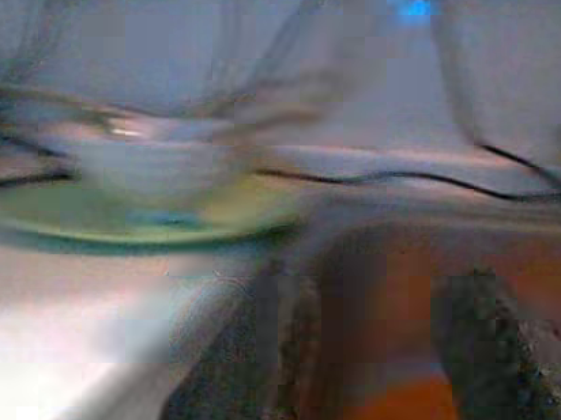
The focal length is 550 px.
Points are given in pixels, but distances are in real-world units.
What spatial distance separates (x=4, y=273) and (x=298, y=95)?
346 millimetres

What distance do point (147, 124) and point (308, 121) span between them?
17.0cm

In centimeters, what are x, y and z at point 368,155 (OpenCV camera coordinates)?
(9.4, -5.7, 58.6)

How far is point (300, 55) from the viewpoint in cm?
57.4

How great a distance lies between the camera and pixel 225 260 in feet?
1.197

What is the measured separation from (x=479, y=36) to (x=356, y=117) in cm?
14.5

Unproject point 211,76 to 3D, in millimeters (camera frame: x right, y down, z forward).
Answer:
(-72, -141, 606)

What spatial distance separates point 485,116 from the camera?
1.775 feet

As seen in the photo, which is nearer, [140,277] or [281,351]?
[281,351]

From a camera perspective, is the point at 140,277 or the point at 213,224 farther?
the point at 213,224

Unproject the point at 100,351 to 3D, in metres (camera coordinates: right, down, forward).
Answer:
(-0.079, 0.063, 0.248)

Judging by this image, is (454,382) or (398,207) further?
(398,207)

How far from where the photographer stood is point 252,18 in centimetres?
57.7

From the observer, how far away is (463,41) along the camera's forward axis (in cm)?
52.7

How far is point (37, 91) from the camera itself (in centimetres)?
67.5

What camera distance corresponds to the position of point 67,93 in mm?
665

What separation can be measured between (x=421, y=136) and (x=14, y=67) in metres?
0.471

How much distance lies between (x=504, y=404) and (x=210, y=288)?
0.856ft

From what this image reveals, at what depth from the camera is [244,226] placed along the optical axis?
1.369 ft

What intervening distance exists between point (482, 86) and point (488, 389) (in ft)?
1.680

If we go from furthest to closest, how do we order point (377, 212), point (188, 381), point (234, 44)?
1. point (234, 44)
2. point (377, 212)
3. point (188, 381)

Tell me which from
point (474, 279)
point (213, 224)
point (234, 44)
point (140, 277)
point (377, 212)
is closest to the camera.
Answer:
point (474, 279)

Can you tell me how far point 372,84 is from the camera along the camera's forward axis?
566 millimetres
